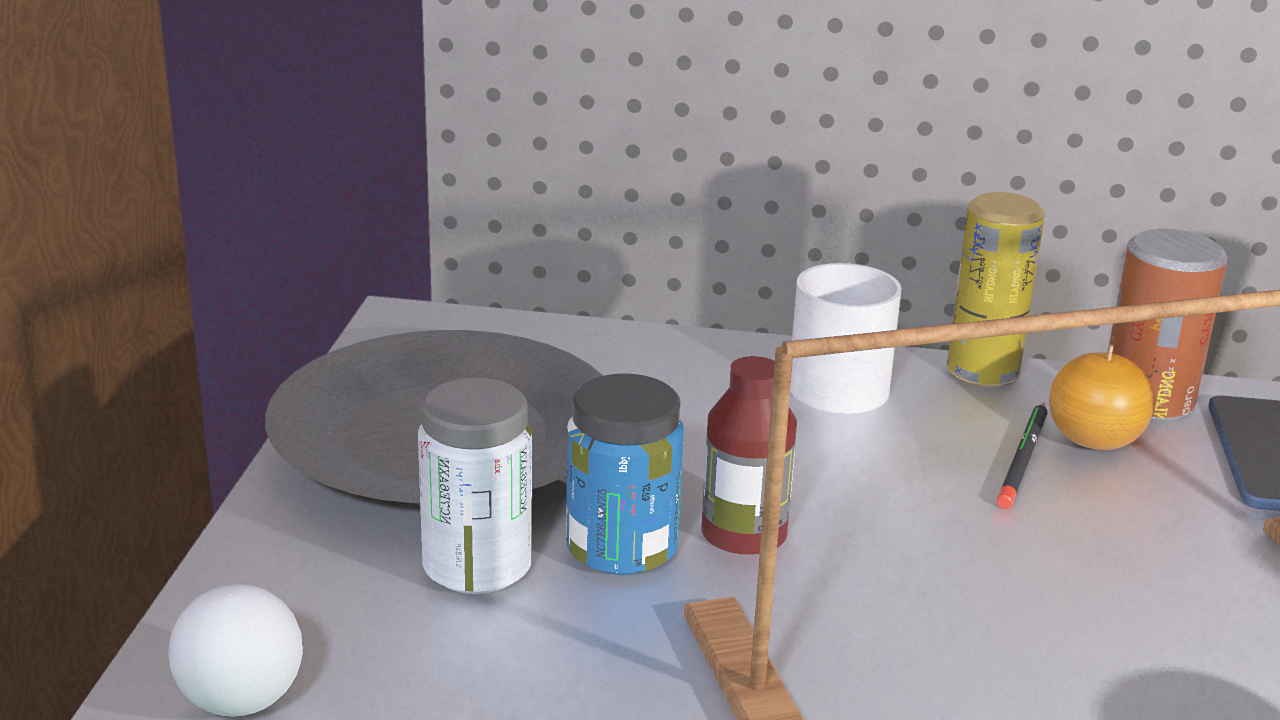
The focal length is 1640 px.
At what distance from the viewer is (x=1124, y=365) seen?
42.92 inches

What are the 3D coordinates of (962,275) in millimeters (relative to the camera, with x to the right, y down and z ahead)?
(229, -60, 1164)

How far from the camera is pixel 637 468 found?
3.035 ft

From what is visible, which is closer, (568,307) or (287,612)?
(287,612)

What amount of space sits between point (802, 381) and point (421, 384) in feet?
0.88

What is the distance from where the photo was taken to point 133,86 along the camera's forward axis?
3.901ft

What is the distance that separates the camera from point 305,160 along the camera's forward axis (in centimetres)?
381.1

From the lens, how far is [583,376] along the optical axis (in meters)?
1.14

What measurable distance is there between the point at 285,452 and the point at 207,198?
268.4 centimetres

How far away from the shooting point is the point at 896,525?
102.2 centimetres

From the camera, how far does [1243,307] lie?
2.720 feet

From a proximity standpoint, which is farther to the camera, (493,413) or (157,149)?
(157,149)

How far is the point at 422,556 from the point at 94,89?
428mm

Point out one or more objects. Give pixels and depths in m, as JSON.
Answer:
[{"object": "can", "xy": [1174, 339], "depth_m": 1.117}]

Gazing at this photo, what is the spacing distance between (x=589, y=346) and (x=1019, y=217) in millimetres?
327

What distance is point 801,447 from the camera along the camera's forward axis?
1104 mm

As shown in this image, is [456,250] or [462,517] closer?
[462,517]

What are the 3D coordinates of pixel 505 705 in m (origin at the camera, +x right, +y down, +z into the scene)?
(-0.070, 0.181, 0.858)
